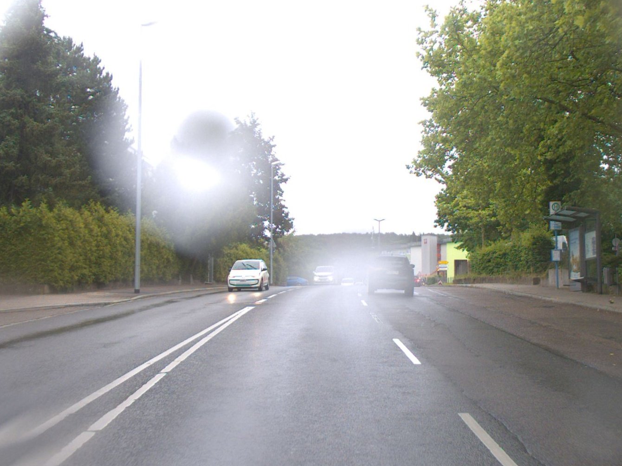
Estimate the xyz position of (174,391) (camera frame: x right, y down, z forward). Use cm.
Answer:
(-142, 157, 781)

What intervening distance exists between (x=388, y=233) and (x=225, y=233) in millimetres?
17654

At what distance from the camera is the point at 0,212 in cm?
2580

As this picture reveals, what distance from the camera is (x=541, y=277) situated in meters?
36.9

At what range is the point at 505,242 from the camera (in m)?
45.3

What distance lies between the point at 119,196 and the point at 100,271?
1054 cm

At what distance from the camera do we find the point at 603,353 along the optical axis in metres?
11.6

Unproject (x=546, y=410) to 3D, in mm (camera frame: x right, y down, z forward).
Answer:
(2236, 1614, 7069)

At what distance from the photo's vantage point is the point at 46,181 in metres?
27.9

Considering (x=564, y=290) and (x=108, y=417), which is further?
(x=564, y=290)

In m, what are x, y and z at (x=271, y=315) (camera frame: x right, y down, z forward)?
(-0.89, 1.78, 16.96)

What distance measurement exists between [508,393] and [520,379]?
824mm

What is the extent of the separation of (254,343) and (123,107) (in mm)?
33947

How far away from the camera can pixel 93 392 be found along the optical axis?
25.5 ft

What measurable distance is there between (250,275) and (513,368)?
87.3ft

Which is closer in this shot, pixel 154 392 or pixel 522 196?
pixel 154 392

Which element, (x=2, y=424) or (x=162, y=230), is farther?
(x=162, y=230)

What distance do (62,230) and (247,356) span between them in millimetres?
17806

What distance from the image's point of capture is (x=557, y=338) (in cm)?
1326

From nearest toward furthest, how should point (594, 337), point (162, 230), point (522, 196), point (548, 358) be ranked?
1. point (548, 358)
2. point (594, 337)
3. point (162, 230)
4. point (522, 196)

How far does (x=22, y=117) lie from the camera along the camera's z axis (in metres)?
28.7

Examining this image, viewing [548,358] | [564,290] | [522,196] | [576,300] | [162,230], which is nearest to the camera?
[548,358]

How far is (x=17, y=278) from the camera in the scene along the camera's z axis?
25.5m
